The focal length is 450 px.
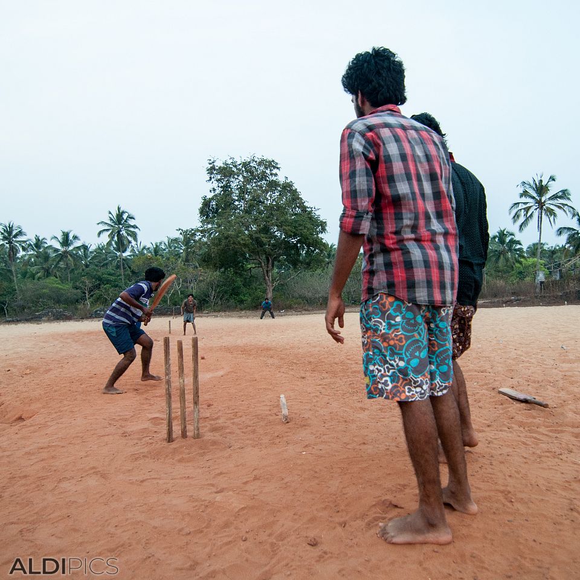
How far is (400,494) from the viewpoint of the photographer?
2.38 meters

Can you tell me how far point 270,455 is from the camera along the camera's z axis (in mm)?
3131

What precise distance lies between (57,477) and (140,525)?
108 cm

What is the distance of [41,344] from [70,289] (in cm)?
2869

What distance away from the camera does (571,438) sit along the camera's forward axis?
3193 millimetres

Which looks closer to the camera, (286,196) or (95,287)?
(286,196)

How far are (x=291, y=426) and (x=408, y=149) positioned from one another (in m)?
2.66

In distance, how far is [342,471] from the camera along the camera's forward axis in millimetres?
2766

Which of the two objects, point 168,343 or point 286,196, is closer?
point 168,343

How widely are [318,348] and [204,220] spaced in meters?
21.6

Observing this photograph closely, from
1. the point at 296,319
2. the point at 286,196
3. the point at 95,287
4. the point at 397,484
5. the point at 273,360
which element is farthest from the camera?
the point at 95,287

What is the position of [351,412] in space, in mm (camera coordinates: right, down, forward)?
(586, 1168, 4254)

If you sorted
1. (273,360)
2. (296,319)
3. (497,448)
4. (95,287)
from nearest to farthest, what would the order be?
1. (497,448)
2. (273,360)
3. (296,319)
4. (95,287)

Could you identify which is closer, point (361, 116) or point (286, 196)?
point (361, 116)

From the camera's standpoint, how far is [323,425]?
3.86m

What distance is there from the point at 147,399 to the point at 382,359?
401 centimetres

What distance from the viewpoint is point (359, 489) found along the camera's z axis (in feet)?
8.19

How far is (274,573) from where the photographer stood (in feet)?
6.14

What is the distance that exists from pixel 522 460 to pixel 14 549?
288cm

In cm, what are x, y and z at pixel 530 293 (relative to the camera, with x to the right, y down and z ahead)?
(1429, 23, 2644)

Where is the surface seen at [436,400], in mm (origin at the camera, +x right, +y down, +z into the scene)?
(685, 519, 2084)

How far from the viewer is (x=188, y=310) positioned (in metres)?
15.5

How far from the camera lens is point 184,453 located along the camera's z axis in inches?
133
